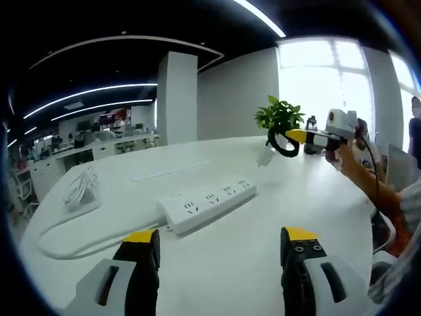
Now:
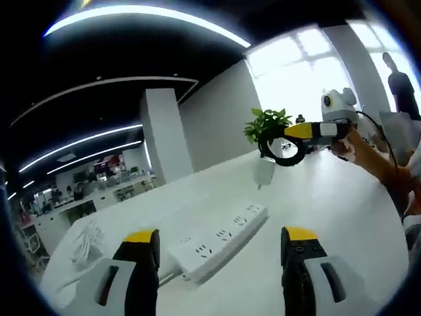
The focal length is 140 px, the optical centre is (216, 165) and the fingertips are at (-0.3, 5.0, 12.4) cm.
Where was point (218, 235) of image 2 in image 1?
[206, 197]
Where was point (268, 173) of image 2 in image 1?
[268, 156]
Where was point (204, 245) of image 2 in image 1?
[192, 203]
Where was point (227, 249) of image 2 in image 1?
[213, 211]
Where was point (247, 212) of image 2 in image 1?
[237, 185]
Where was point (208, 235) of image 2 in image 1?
[197, 195]
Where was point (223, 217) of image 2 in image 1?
[215, 184]
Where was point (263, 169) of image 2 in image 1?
[265, 152]
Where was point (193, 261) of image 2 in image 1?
[179, 214]
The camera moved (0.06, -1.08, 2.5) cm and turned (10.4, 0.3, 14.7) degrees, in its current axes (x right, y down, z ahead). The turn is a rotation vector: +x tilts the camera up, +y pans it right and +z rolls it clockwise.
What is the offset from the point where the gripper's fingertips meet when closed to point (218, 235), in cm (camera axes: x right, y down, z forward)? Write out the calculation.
Same point in image 1: (206, 197)
Lens distortion: small
Corrected for the turn = (206, 197) rotated by (-10.4, -0.3, -14.7) degrees = (217, 227)
Parallax in y = 227 − 235 = -8 px, too small to triangulate
Depth ≈ 20.9 cm
Right of the camera ≈ 0.2 cm
Down from the camera ≈ 11.5 cm
From the fingertips = (right, down, depth) − fingertips = (0.2, 11.5, 20.9) − (-0.3, 5.0, 12.4) = (0.5, 6.5, 8.5) cm
Between the fingers? no
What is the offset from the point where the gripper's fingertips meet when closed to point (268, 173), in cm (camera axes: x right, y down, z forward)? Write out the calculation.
Same point in image 1: (268, 156)
Lens distortion: small
Corrected for the turn = (268, 156) rotated by (-10.4, -0.3, -14.7) degrees = (266, 168)
Parallax in y = 168 − 173 = -5 px, too small to triangulate
Depth ≈ 23.2 cm
Right of the camera ≈ 9.0 cm
Down from the camera ≈ 1.4 cm
From the fingertips = (right, down, depth) − fingertips = (9.0, 1.4, 23.2) − (-0.3, 5.0, 12.4) = (9.3, -3.6, 10.8) cm
Between the fingers? no
